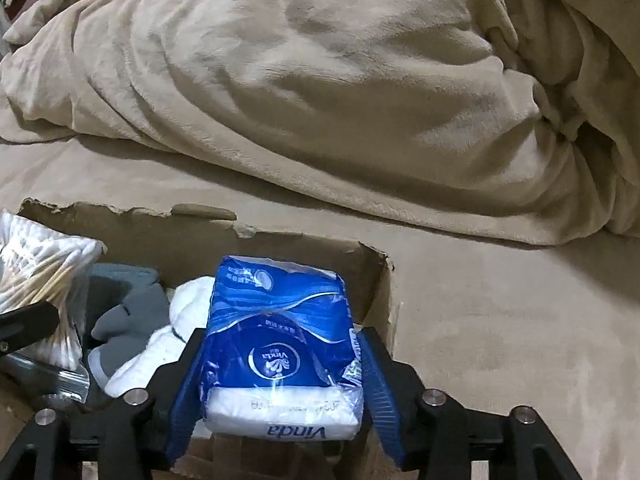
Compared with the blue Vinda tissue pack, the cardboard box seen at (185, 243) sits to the left in the photo.
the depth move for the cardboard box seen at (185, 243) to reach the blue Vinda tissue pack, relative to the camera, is closer
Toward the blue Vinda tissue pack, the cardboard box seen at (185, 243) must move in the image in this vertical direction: down.
